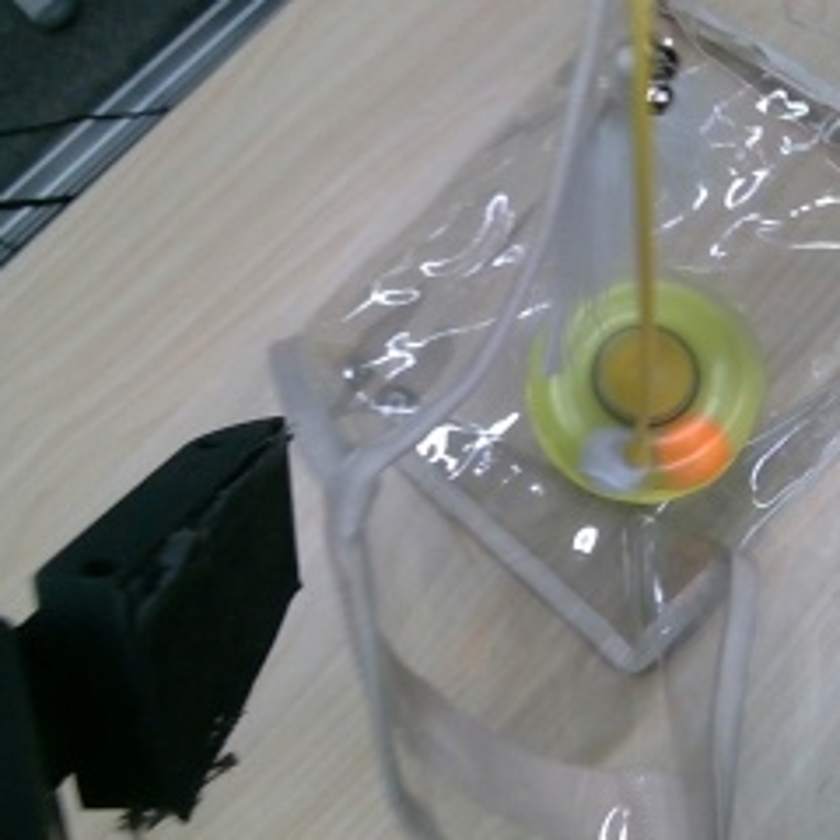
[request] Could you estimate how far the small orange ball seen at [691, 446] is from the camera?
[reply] Approximately 0.271 m
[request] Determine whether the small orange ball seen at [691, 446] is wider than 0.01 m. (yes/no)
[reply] Yes
